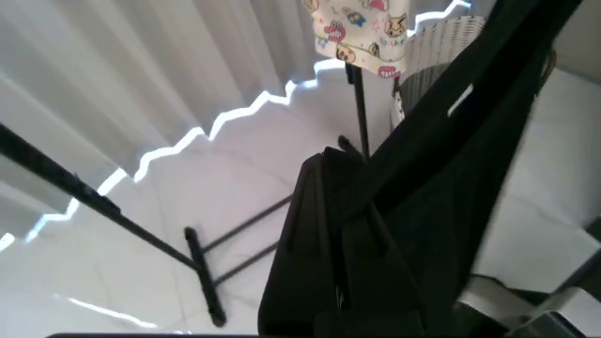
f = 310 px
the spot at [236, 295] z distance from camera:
39.9 in
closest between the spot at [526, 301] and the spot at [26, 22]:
The spot at [526, 301]
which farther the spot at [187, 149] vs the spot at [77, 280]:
The spot at [187, 149]
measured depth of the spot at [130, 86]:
44.4 in
